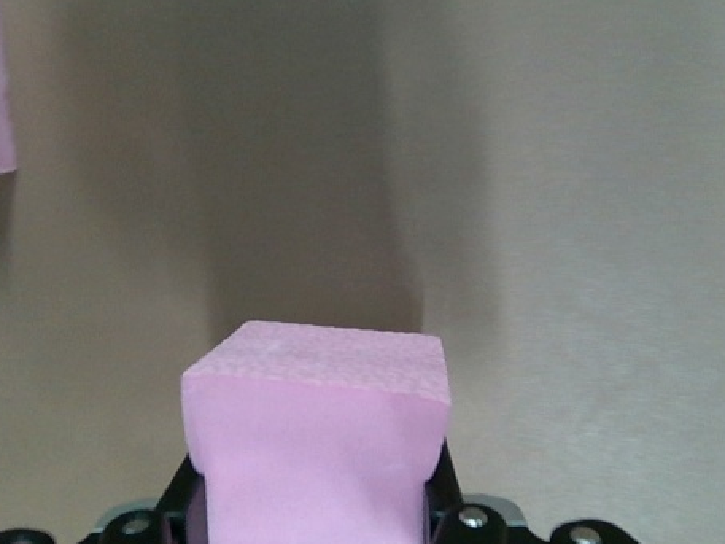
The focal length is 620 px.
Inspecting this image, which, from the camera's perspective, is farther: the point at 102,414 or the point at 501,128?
the point at 102,414

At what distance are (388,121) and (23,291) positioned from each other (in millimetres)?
148

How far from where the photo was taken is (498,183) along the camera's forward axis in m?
0.199

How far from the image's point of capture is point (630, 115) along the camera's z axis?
191mm

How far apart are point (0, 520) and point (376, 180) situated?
7.57 inches

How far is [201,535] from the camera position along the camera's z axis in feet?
0.443

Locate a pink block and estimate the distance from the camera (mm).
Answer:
(314, 466), 127 mm

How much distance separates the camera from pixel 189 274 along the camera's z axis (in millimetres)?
217

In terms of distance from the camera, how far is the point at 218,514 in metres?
0.131

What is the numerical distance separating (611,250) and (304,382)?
0.120 m

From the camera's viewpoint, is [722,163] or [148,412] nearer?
[722,163]

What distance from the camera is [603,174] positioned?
194mm

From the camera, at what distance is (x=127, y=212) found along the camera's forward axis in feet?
0.713

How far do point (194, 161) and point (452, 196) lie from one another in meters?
0.089

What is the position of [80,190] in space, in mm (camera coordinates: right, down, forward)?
(-101, -30, 219)

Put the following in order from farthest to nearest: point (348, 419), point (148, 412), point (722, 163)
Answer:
point (148, 412) > point (722, 163) > point (348, 419)

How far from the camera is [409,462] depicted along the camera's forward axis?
12.6 centimetres

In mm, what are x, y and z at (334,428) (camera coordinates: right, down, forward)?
(-6, 31, 125)
